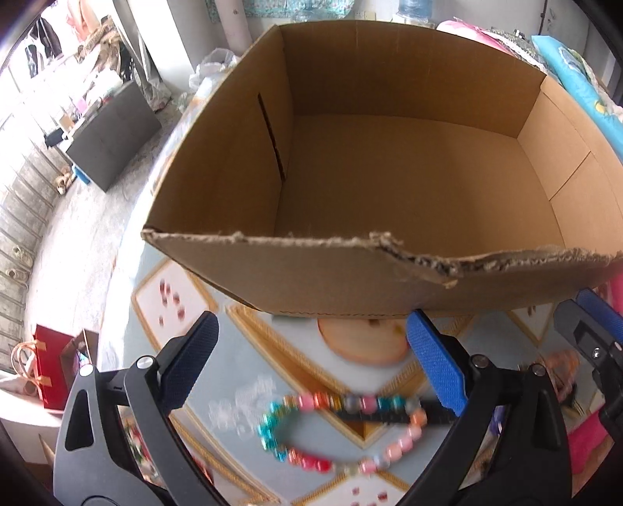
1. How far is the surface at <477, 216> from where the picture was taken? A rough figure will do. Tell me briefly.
Along the camera's viewing axis, the surface at <477, 216> is 6 inches out.
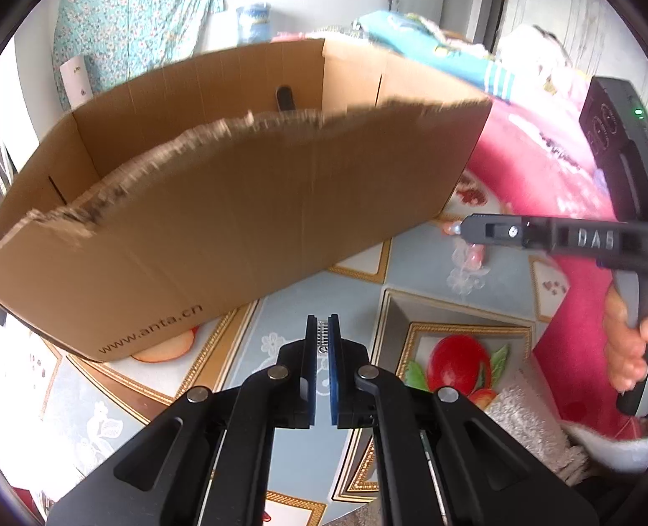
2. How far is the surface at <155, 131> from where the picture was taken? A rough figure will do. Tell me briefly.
Along the camera's viewing axis, the surface at <155, 131> is 8 inches out.
